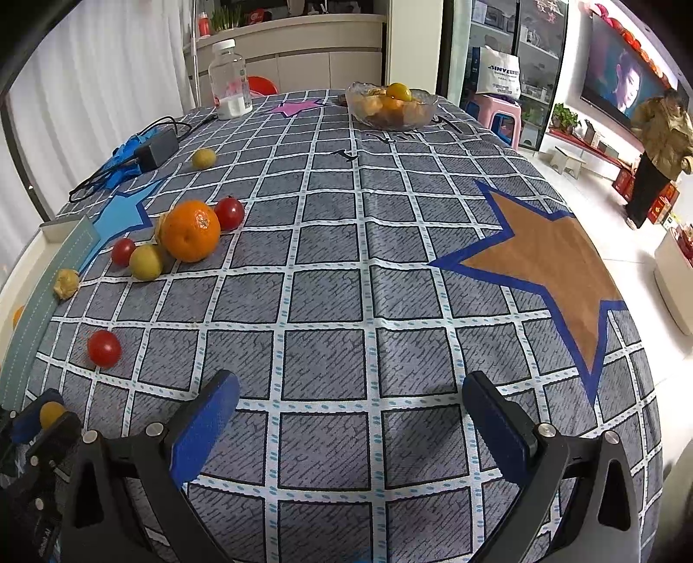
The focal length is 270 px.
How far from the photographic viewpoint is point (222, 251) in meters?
0.161

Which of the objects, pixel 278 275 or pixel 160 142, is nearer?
pixel 278 275

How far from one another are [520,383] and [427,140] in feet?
0.911

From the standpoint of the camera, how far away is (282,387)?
110mm

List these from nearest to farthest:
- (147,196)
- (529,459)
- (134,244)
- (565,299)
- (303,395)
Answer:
(529,459) → (303,395) → (565,299) → (134,244) → (147,196)

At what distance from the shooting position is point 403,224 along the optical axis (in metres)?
0.173

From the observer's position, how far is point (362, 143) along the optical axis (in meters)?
0.257

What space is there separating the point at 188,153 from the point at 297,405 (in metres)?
0.360

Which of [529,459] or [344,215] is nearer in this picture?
[529,459]

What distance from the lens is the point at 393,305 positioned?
0.134 m

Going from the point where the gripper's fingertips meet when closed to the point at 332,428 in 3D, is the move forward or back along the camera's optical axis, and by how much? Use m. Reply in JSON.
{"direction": "back", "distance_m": 0.029}

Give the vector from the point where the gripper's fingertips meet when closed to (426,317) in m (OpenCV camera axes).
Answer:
(0.038, -0.026, 0.002)

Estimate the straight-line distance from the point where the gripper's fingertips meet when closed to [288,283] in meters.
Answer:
0.057

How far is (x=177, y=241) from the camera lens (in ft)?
0.441

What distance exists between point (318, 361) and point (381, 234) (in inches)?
3.56

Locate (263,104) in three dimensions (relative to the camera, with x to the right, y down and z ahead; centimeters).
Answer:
(-17.0, -38.1, 41.0)

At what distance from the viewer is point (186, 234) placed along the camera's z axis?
13.4 cm

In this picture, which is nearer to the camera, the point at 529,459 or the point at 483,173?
the point at 529,459

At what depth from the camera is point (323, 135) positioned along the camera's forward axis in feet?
0.894

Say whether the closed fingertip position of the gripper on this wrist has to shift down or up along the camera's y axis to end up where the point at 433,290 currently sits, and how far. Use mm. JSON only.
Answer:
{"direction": "up", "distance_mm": 39}

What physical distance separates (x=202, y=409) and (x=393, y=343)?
8.6 centimetres

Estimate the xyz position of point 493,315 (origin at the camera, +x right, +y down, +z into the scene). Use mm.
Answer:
(79, 10, 131)

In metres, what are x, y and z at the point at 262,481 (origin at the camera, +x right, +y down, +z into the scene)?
(-0.035, 0.075, 0.085)

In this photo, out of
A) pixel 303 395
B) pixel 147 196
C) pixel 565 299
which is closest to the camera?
pixel 303 395

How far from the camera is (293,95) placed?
1.406ft

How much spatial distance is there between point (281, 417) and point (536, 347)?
132mm

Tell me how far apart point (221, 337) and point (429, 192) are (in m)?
0.182
